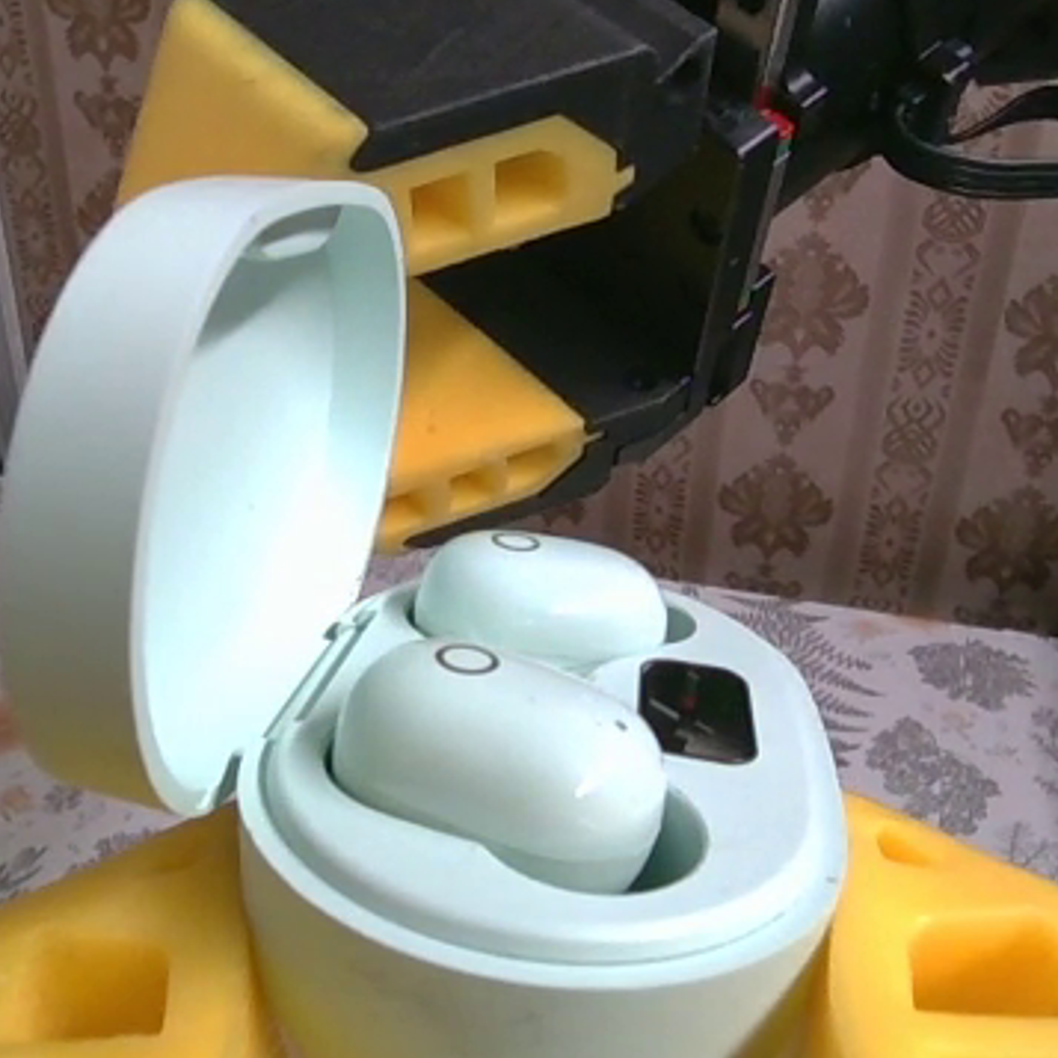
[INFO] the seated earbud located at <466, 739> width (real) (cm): 1.2
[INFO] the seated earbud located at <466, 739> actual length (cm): 2.1
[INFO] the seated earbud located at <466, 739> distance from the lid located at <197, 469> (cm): 3.5
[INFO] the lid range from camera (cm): 9.3
